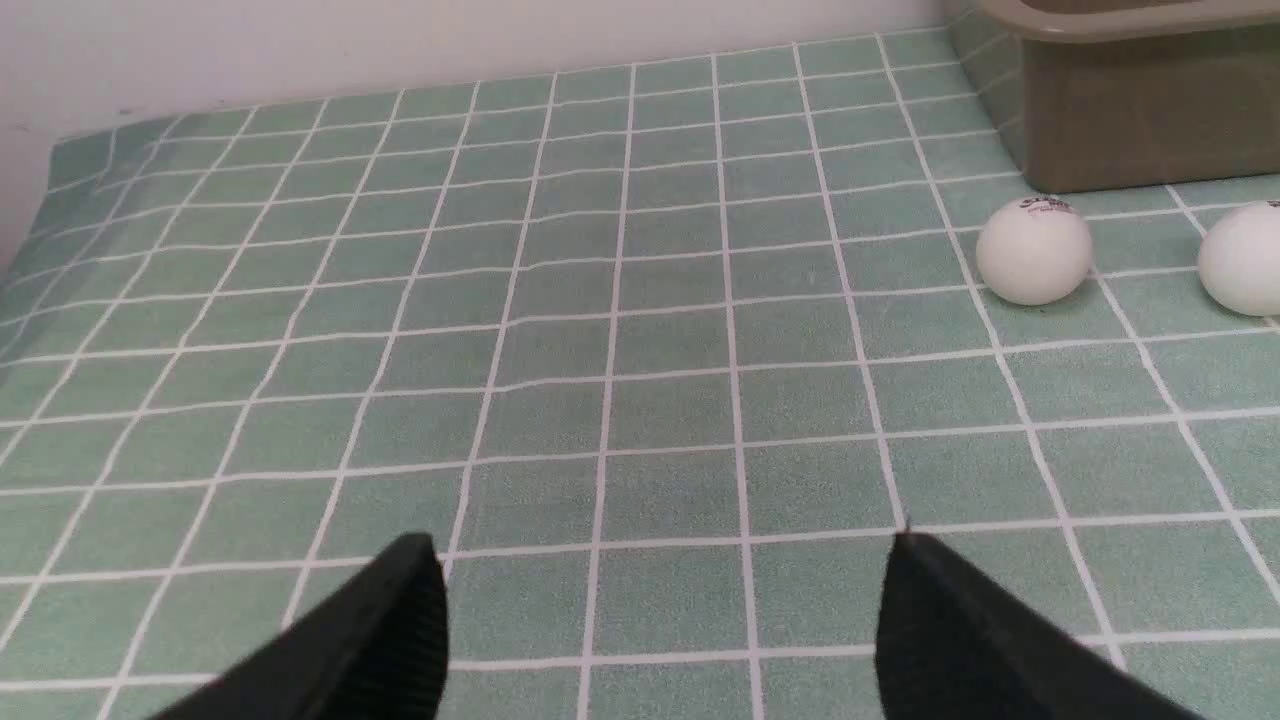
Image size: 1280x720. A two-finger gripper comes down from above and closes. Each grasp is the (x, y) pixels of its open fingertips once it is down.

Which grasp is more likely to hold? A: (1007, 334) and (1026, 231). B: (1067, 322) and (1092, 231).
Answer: A

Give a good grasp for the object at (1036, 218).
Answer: [[913, 281], [1150, 293]]

